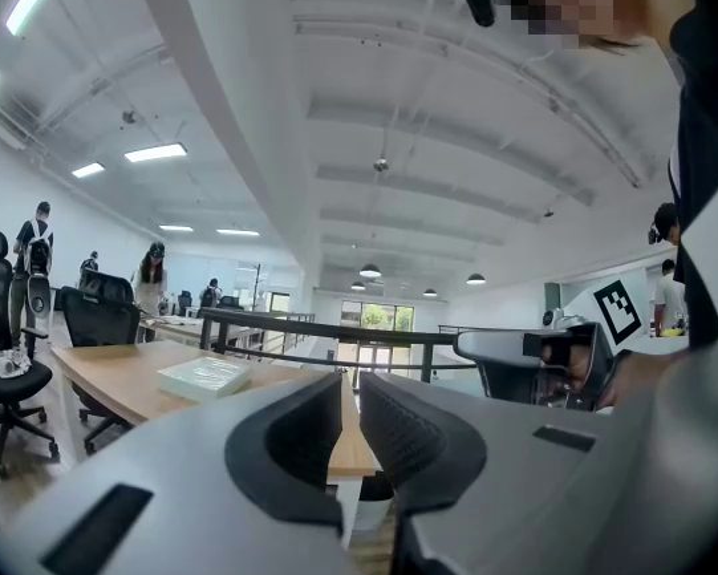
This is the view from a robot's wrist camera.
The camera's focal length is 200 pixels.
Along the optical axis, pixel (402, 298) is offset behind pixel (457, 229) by one hundred fifty-one centimetres.
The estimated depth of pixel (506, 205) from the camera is three hundred ninety-six centimetres.
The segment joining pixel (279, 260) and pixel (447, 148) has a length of five hundred fourteen centimetres.
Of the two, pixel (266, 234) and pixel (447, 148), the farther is pixel (266, 234).
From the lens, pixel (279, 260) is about five hundred seventy-three centimetres away.
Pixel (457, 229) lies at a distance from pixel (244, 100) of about five hundred eighty centimetres.
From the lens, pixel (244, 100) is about eighty-nine centimetres away.
